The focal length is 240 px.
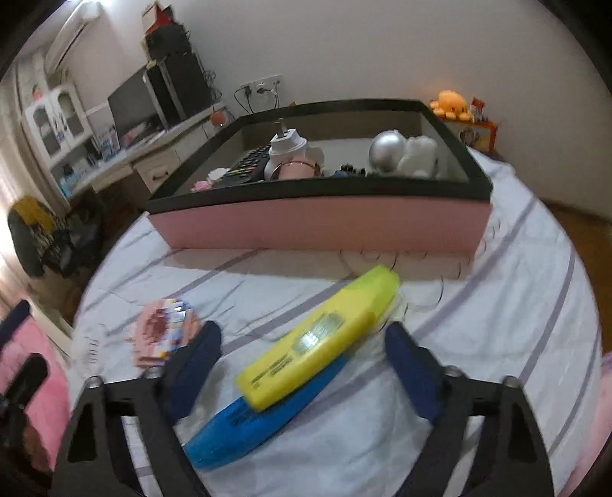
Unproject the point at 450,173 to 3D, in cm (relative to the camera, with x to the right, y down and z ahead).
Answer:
(12.9, -7.7, 16.4)

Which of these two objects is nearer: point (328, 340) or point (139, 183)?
point (328, 340)

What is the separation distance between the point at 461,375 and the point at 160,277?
22.8 cm

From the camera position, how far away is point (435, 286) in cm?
12.9

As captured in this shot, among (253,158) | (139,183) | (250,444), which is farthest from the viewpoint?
(139,183)

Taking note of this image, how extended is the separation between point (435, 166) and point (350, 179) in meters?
0.10

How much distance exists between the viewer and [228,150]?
0.30m

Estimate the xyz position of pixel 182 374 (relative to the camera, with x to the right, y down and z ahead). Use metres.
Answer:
(-0.046, 0.043, 0.075)

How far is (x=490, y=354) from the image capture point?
9.0 centimetres

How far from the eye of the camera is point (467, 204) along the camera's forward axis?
0.11m

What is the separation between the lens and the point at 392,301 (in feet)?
0.43

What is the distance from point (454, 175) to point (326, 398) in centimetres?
18.7

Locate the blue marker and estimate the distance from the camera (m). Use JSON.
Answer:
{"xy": [268, 417], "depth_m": 0.093}

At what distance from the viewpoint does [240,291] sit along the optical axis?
0.16m

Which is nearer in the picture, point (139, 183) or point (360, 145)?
point (360, 145)

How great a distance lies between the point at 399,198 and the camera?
12.3 centimetres

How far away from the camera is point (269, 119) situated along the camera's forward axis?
0.31 metres

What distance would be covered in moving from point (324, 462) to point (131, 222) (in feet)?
8.38

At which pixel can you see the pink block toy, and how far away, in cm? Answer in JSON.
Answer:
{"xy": [165, 333], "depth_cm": 12.3}
